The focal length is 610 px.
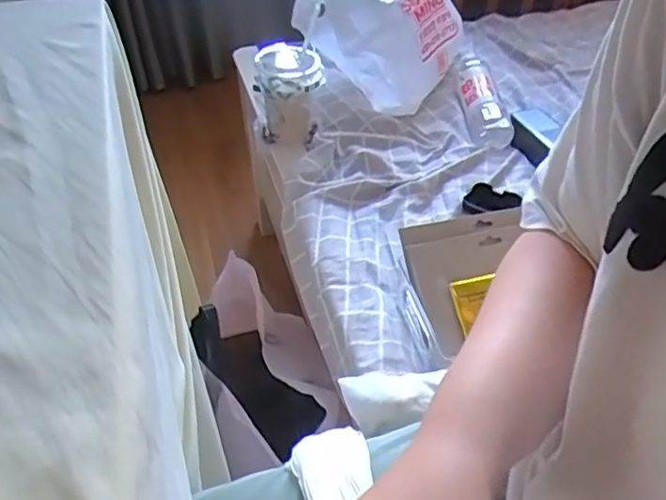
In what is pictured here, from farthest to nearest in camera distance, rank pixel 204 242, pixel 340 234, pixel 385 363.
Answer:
1. pixel 204 242
2. pixel 340 234
3. pixel 385 363

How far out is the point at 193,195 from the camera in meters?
1.326

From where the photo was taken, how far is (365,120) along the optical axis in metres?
0.966

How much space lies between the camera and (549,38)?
1.259 meters

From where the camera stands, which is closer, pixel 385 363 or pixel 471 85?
pixel 385 363

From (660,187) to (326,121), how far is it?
79.7 centimetres

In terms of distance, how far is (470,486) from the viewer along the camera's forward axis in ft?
0.873

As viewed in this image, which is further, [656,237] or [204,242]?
[204,242]

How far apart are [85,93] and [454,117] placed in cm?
71.5

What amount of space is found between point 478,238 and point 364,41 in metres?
0.441

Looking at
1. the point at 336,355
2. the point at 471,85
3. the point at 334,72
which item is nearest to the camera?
the point at 336,355

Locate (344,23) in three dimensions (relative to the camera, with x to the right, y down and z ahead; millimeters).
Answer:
(18, -355, 949)

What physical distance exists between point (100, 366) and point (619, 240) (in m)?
0.223

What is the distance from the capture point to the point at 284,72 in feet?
2.833

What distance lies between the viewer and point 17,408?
0.746ft

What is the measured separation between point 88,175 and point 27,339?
113 millimetres

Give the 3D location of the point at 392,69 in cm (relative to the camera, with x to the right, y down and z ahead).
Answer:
(9.6, -29.4, 98.7)

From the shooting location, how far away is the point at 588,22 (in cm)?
127.7

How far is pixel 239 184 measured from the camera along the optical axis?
1.452 meters

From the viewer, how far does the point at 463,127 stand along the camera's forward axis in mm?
963

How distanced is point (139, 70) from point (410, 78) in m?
1.068

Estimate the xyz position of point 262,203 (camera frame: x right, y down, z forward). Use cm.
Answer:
(-15.7, -10.4, 135.2)
